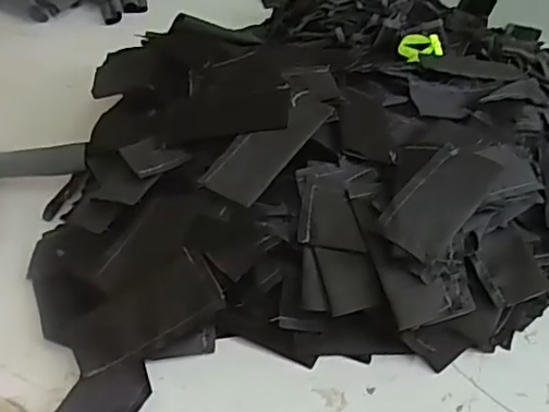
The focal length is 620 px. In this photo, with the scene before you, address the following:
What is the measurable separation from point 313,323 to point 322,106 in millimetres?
176

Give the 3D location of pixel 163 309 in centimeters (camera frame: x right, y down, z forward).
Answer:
(-8.4, 7.8, 47.2)

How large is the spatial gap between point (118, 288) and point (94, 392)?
83mm

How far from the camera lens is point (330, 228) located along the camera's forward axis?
47.5 cm

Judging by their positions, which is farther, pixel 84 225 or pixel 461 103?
pixel 461 103

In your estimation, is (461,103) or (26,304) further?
(461,103)

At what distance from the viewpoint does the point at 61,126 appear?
722 millimetres

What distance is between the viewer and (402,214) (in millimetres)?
469

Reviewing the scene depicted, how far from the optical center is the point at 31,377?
475 millimetres

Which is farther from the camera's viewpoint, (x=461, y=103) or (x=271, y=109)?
(x=461, y=103)

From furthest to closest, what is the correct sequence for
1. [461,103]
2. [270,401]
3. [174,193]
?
[461,103]
[174,193]
[270,401]

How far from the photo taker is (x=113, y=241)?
524 millimetres

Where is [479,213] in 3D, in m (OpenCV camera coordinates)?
(0.162, 0.006, 0.477)

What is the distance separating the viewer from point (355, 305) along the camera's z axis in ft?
1.52

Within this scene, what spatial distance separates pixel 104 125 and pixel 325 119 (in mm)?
239

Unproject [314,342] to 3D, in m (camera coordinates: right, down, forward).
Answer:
(0.031, 0.108, 0.485)

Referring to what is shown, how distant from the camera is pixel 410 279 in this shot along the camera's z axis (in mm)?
462

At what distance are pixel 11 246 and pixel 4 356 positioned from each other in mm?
115

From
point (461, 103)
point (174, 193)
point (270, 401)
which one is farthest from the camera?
point (461, 103)

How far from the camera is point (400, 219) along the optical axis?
467 mm

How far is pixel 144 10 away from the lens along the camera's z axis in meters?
0.94

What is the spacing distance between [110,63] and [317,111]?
0.900 ft

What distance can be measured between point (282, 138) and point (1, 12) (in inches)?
24.86
